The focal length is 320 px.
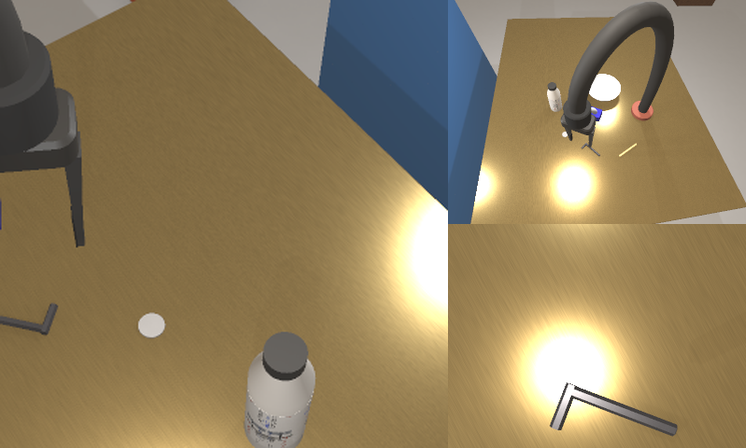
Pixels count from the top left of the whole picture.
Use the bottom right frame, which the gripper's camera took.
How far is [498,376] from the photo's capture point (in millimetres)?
190

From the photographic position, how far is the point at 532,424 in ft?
0.613

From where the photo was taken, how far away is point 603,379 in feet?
0.620

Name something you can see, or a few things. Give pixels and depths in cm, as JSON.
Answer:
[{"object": "hex key", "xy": [607, 406], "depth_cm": 18.1}]

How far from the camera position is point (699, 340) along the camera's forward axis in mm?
191

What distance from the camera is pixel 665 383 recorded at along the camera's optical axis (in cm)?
18.8

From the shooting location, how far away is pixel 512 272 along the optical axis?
19.7cm

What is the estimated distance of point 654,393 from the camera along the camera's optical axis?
0.188 m

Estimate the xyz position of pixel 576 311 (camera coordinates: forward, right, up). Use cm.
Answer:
(19.4, -1.2, 1.5)

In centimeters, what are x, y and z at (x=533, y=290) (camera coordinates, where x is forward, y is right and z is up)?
(19.5, -3.8, 2.7)

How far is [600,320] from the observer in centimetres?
19.3
